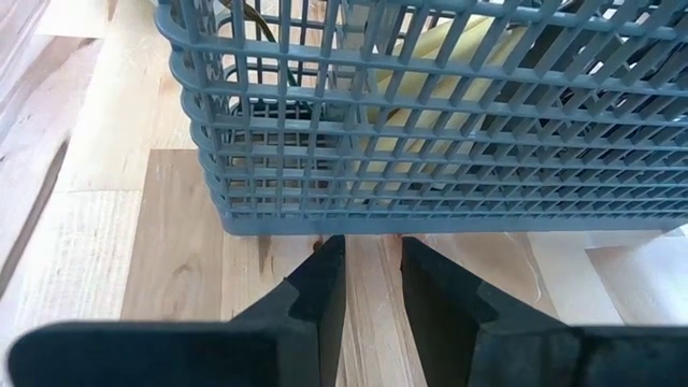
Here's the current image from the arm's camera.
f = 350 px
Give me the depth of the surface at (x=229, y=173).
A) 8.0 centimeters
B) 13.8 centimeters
B) 13.8 centimeters
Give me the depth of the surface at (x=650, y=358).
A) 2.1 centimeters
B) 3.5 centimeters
B) 3.5 centimeters
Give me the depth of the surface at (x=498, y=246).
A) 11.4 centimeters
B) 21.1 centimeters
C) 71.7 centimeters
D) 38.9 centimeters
B) 21.1 centimeters
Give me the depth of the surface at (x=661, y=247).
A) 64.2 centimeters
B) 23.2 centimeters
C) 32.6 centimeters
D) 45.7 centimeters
B) 23.2 centimeters
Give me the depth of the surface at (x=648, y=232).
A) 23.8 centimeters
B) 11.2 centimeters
A) 23.8 centimeters
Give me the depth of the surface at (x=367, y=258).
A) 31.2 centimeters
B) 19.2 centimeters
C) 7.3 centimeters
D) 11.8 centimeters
B) 19.2 centimeters
